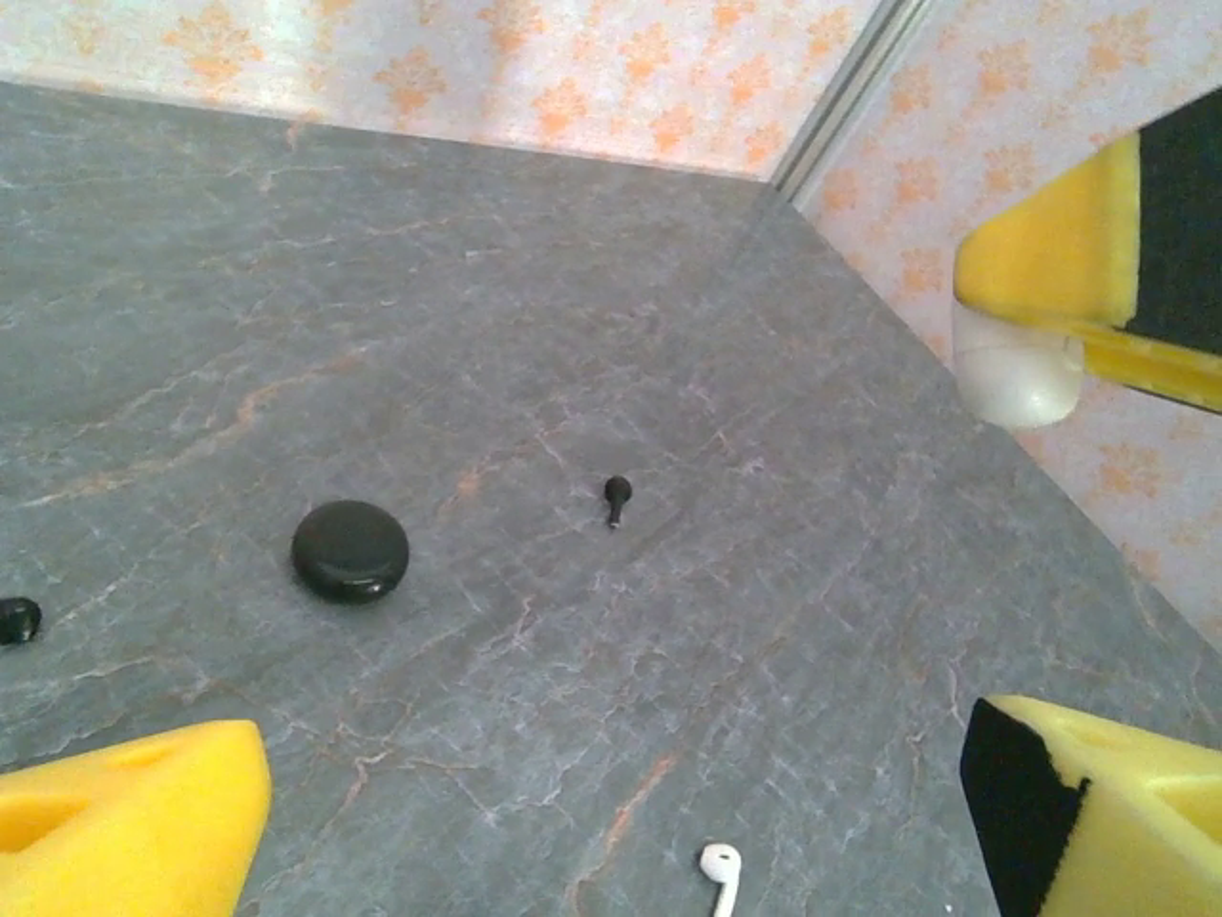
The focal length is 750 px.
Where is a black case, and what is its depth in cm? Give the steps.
Pixel: (348, 551)
Edge pixels: (293, 544), (406, 558)
Size in the image = sqrt((406 - 293)^2 + (558 - 544)^2) = 114 px
Actual size: about 4.7 cm
Depth = focal length * actual size / size in the image = 750 * 4.7 / 114 = 30.9 cm
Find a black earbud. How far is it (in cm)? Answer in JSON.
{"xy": [615, 497], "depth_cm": 42.3}
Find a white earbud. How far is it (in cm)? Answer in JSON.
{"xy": [720, 870], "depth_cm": 30.7}
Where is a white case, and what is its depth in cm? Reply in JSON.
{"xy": [1012, 373], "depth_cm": 16.1}
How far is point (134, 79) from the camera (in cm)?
48.9
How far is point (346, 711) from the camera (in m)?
0.294
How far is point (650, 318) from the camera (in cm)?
57.4
